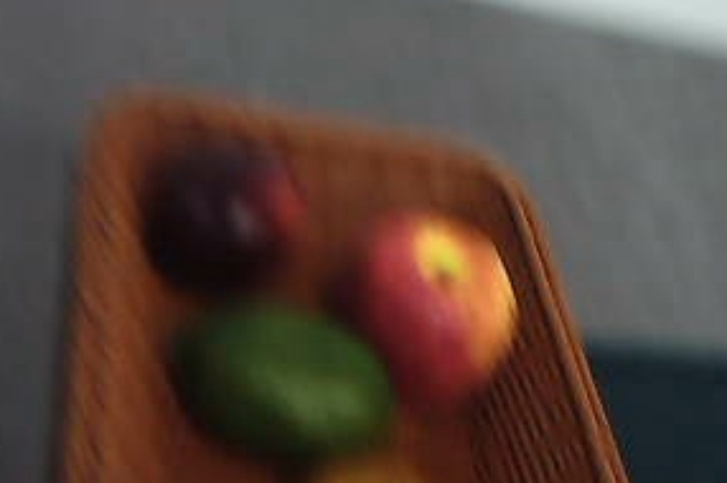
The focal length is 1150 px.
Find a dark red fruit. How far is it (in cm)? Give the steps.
Pixel: (224, 207)
Edge pixels: (146, 214), (303, 214)
Span in the image = 303 - 146 = 157 px
True span ≈ 6.2 cm
Distance from the camera = focal length * true span / span in the image = 1150 * 6.2 / 157 = 45.4 cm
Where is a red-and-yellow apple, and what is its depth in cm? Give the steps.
Pixel: (433, 301)
Edge pixels: (386, 220), (483, 381)
Span in the image = sqrt((483 - 386)^2 + (381 - 220)^2) = 188 px
True span ≈ 7.5 cm
Distance from the camera = focal length * true span / span in the image = 1150 * 7.5 / 188 = 45.9 cm
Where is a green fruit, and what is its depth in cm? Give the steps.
Pixel: (270, 377)
Edge pixels: (176, 382), (387, 382)
Span in the image = 387 - 176 = 211 px
True span ≈ 7.7 cm
Distance from the camera = focal length * true span / span in the image = 1150 * 7.7 / 211 = 42.0 cm
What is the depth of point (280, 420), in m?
0.407
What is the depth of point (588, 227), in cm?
65.2
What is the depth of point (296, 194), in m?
0.475
